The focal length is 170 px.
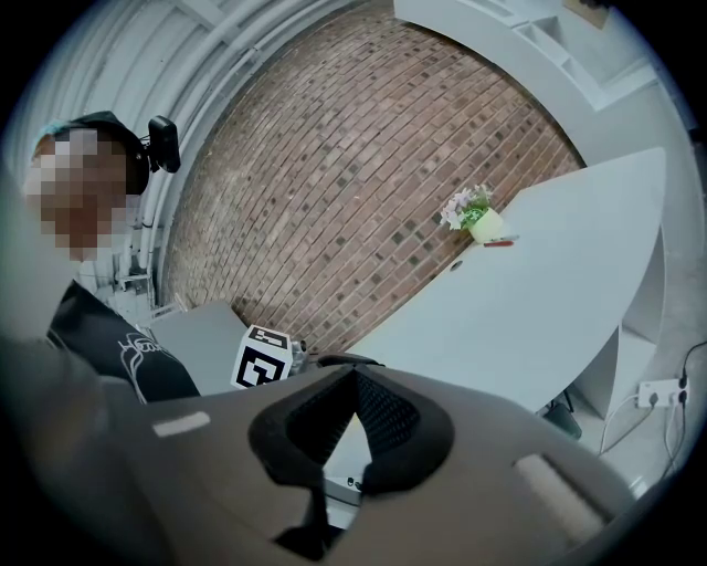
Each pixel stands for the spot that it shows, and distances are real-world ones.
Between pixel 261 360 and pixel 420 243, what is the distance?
67.0 cm

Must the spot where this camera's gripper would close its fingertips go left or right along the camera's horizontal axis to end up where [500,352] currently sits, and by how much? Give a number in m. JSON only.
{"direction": "right", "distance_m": 0.229}

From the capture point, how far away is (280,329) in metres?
0.926

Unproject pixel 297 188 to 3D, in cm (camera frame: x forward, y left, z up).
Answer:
(71.2, 27.0, 44.2)

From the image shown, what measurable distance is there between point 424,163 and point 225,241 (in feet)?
3.796

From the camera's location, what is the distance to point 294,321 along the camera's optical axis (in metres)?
0.885

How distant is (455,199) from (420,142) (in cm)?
30.9

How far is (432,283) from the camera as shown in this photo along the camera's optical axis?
2.073ft

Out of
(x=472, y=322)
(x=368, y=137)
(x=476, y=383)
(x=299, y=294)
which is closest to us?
(x=476, y=383)

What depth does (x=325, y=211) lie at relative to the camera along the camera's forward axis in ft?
2.334

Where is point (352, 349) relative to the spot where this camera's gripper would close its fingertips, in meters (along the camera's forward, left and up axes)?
(0.668, 0.001, -0.278)

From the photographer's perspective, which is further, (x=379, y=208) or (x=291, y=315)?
(x=291, y=315)

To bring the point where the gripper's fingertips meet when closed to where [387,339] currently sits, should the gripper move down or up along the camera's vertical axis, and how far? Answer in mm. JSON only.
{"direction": "down", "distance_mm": 157}

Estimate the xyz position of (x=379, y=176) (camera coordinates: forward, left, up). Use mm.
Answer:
(628, -104, 440)

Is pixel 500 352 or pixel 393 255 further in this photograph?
pixel 393 255

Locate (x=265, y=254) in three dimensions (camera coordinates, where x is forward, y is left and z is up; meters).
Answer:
(0.831, 0.477, 0.143)

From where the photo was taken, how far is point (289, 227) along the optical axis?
30.11 inches

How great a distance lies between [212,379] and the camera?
1.810 feet

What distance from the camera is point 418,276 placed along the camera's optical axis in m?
0.689

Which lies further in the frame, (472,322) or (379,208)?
(379,208)

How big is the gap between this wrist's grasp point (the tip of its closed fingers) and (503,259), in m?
0.466

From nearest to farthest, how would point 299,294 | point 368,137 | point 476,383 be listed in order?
point 476,383
point 368,137
point 299,294

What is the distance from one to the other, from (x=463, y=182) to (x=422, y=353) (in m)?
0.674

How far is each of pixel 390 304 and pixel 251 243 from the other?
81.0 centimetres

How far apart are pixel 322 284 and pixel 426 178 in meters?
0.663

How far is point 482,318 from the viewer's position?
0.279 metres

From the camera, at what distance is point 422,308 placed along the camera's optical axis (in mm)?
539
